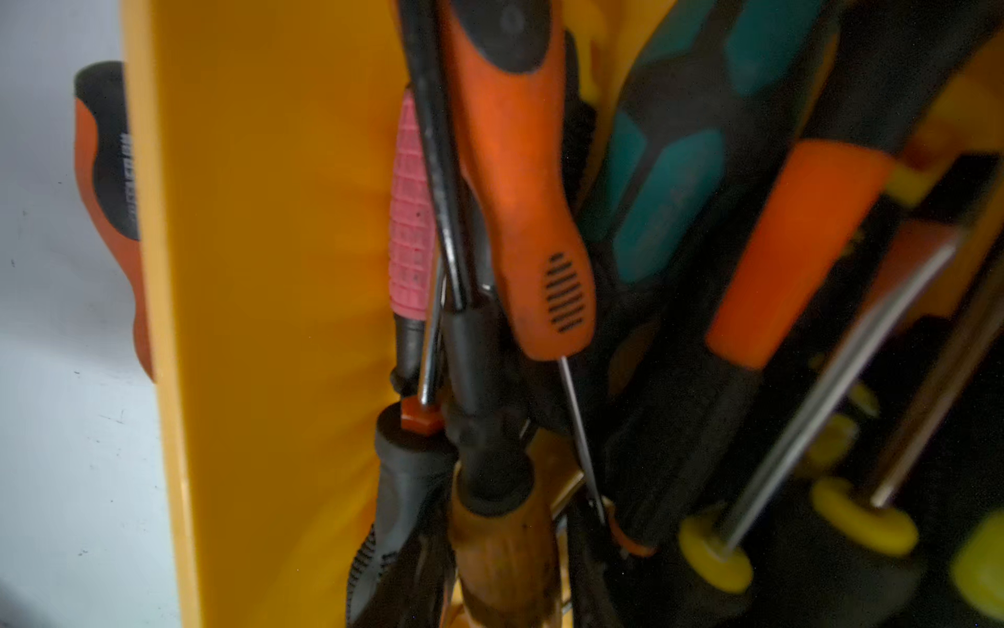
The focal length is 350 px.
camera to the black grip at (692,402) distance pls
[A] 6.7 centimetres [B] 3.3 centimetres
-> [A] 6.7 centimetres
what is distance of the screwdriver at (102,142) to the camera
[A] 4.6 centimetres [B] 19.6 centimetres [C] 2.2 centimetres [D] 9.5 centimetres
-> [D] 9.5 centimetres
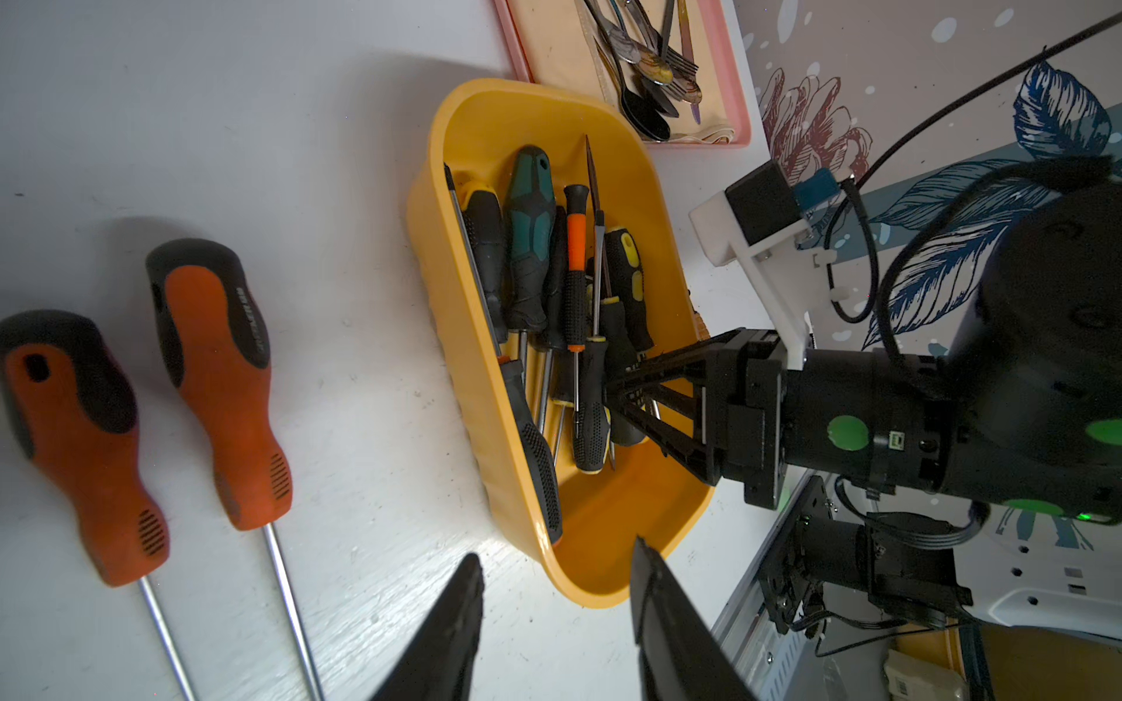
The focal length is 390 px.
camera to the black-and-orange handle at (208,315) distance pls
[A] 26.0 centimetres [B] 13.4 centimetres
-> [B] 13.4 centimetres
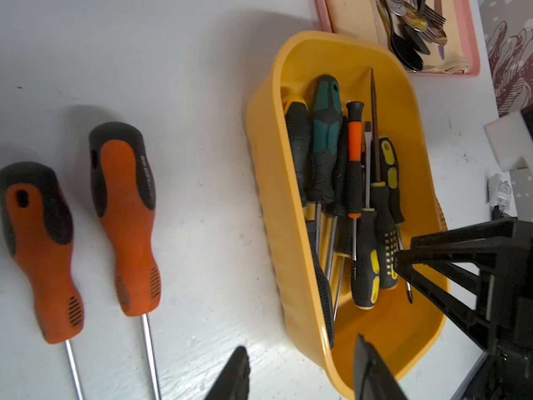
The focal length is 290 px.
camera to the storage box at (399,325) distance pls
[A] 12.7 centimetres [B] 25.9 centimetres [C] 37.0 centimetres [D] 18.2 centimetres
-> [B] 25.9 centimetres
